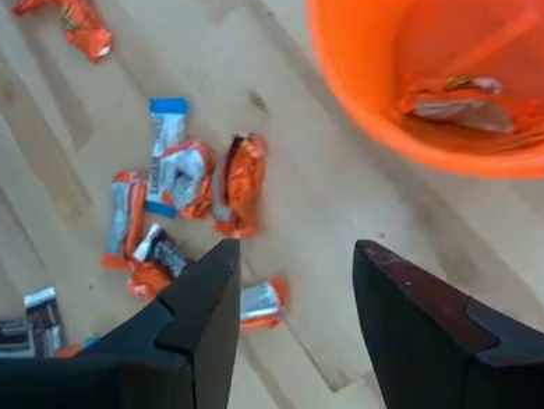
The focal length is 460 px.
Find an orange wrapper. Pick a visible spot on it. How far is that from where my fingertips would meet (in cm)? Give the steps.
Where the fingertips would meet: pixel (309, 266), depth ≈ 10.9 cm
Orange wrapper: pixel (237, 182), depth ≈ 32.1 cm
Forward = object depth − fingertip depth = 32.1 − 10.9 = 21.2 cm
Right of the fingertips ≈ -3.0 cm
Down from the fingertips ≈ -2.4 cm
Total distance = √(forward² + right² + down²) = √(21.2² + (-3.0)² + (-2.4)²) = 21.5 cm
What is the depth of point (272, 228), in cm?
33.2
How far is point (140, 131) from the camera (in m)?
0.378
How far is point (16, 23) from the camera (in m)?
0.436
